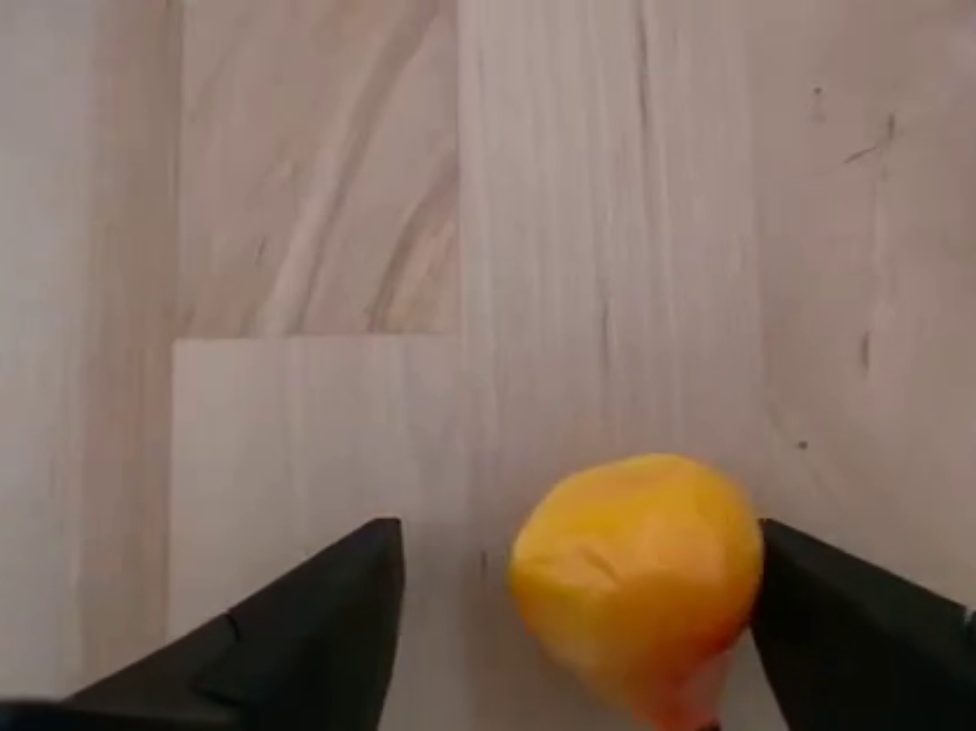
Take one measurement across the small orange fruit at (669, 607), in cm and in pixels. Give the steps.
Real size ≈ 2.8 cm
Edges: (594, 688), (755, 516)
Size in the image = √((755 - 594)² + (688 - 516)²) = 236 px
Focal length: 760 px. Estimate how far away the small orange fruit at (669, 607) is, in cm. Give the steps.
Depth = focal length · real size / size in the image = 760 · 2.8 / 236 = 9.0 cm
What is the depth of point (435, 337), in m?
0.116
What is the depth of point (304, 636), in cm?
7.0
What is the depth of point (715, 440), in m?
0.113
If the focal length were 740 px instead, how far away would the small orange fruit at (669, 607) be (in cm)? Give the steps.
Depth = focal length · real size / size in the image = 740 · 2.8 / 236 = 8.8 cm
